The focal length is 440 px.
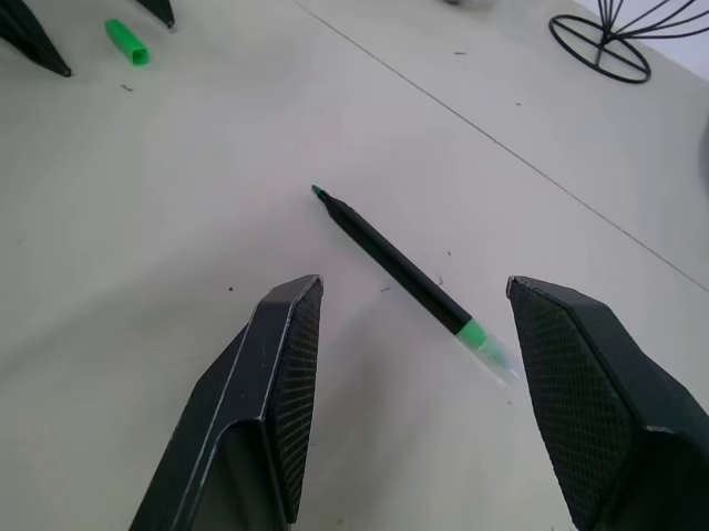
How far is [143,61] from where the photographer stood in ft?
0.837

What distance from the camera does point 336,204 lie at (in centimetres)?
23.2

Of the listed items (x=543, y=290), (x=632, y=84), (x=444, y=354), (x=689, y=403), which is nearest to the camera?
(x=689, y=403)

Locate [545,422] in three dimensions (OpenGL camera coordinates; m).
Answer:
(0.037, -0.030, -0.082)

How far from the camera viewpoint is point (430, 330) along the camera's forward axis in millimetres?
210

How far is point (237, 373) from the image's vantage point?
64 mm

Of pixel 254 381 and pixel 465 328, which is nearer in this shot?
pixel 254 381

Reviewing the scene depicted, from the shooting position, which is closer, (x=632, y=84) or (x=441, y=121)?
(x=441, y=121)

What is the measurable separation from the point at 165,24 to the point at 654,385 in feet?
1.085

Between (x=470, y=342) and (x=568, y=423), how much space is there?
0.466 ft

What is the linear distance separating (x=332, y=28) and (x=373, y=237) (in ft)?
0.760

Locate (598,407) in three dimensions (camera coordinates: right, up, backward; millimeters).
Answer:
(36, -21, -63)

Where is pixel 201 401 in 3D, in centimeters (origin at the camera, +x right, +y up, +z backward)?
(-2.1, -1.9, -6.1)

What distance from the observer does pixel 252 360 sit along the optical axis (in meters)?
0.066

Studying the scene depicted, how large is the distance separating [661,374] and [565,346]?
1.4 cm

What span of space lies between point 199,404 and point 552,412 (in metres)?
0.061

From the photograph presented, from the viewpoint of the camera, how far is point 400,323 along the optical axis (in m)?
0.207

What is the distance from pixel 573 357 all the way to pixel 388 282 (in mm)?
151

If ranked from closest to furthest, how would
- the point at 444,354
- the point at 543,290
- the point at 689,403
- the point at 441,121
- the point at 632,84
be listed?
the point at 689,403 → the point at 543,290 → the point at 444,354 → the point at 441,121 → the point at 632,84

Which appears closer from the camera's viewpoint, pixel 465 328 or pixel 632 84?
pixel 465 328

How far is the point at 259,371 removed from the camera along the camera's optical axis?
64mm

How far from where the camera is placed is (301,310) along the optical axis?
7.9 cm

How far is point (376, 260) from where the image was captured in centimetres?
22.7
